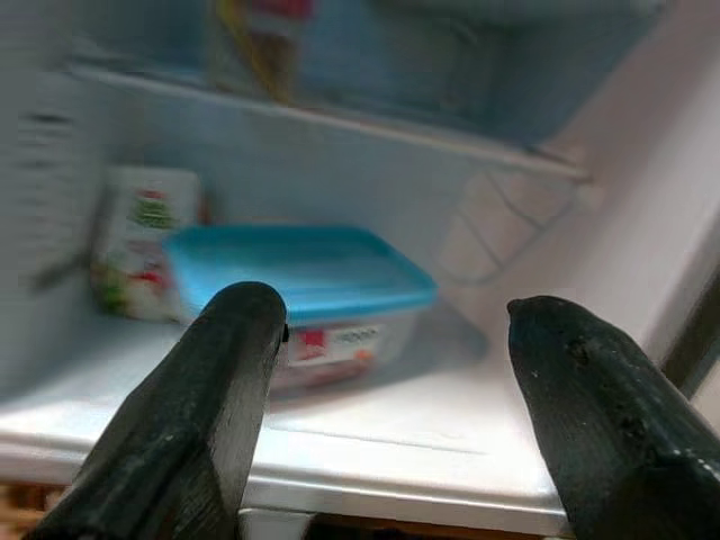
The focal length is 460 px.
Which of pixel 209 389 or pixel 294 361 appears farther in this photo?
pixel 294 361

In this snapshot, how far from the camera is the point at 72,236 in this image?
30.9 cm

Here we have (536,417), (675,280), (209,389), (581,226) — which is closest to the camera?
(209,389)

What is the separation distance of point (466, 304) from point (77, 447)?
12.93 inches

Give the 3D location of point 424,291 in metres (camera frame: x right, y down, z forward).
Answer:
(0.046, 0.020, 0.330)

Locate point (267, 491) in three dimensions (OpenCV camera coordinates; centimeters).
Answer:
(-5.6, 13.6, 27.2)

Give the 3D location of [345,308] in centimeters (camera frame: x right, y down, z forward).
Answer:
(-1.0, 2.8, 28.9)

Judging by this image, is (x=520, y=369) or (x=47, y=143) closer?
(x=520, y=369)

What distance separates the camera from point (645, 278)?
0.258 meters

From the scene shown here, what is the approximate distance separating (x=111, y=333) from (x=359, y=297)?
0.623 feet

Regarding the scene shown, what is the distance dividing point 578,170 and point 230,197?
0.870 ft

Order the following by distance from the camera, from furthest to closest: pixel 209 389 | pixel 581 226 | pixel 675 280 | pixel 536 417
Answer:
pixel 581 226 → pixel 675 280 → pixel 536 417 → pixel 209 389

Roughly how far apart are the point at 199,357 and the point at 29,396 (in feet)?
0.929

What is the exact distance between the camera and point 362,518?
29.0cm

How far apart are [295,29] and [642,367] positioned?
0.281m

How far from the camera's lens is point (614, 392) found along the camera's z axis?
6.4cm

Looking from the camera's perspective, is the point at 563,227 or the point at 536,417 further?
the point at 563,227

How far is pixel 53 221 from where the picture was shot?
28.5 centimetres

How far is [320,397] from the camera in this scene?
1.046ft

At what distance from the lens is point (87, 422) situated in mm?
269

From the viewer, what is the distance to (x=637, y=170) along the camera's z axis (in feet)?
0.905

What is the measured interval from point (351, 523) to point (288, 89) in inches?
11.17

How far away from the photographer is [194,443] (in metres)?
0.056
